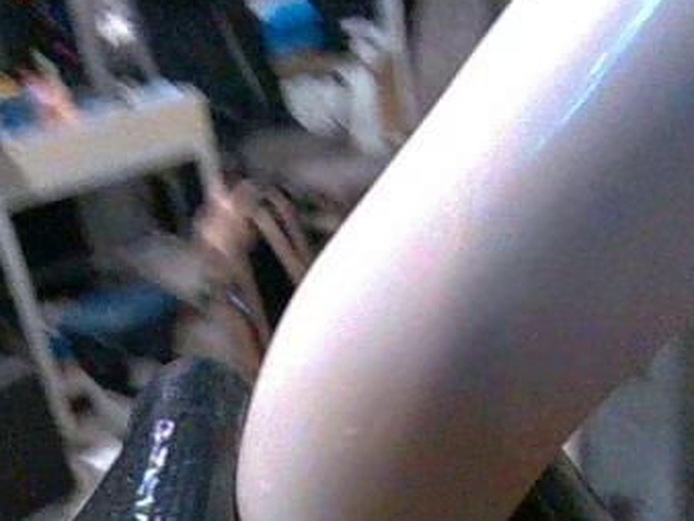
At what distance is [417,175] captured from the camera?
0.06 meters

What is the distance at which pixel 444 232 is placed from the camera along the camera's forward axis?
0.06 m

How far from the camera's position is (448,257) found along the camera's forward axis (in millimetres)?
59

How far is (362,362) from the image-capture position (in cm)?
5.9

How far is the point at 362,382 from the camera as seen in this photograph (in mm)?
59
